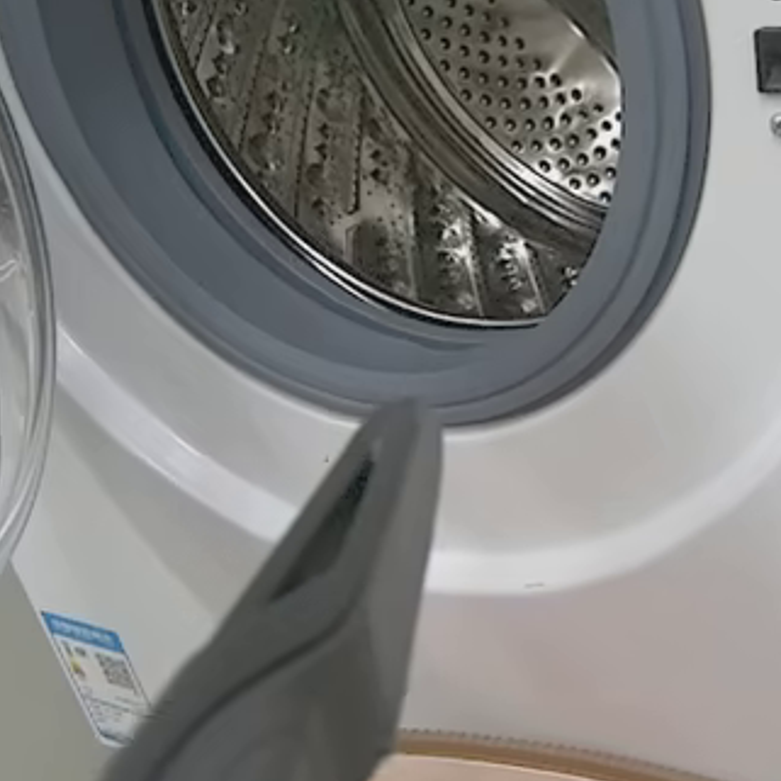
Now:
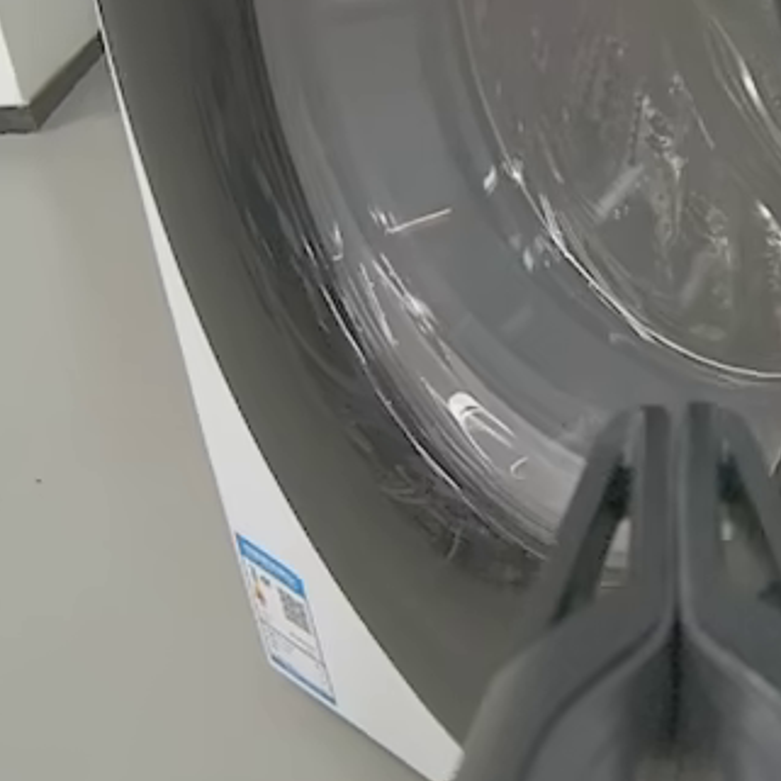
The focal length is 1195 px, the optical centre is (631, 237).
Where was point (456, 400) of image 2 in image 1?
[236, 397]
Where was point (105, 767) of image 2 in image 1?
out of view
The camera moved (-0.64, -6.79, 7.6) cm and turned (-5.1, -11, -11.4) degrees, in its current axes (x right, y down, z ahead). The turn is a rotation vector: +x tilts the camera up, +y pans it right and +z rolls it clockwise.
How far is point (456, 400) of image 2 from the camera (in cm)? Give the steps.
Same point in image 1: (236, 397)
Lens distortion: small
With the camera's turn undone = (236, 397) rotated by (5.1, 11, 11.4) degrees = (466, 231)
Shift in y = 231 − 400 = -169 px
Pixels from centre = 231 − 237 = -6 px
Depth = (focal length × move down − pixels from centre × move ahead) / shift = (1195 × (-6.79) − (-6) × 7.6) / (-169) = (-8114.05 − (-45.6)) / (-169) = -8068.45 / (-169) = 47.7 cm
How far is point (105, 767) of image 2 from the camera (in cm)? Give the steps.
Same point in image 1: out of view, so can't triangulate
Depth ≈ 69.9 cm
